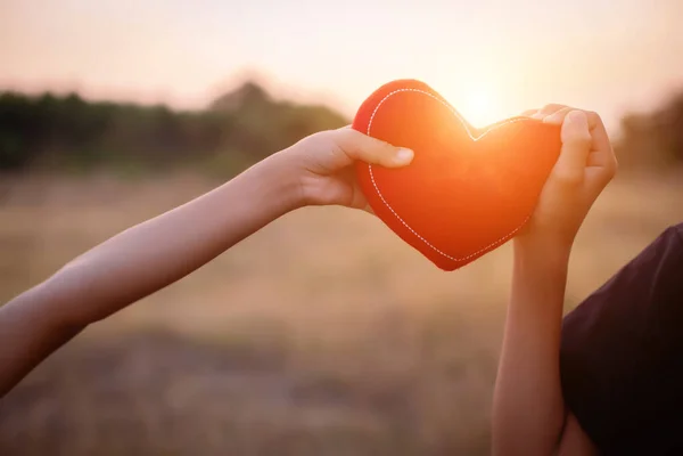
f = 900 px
From where the picture was taken, the heart shape at 452,173 is about 68.4 cm away.
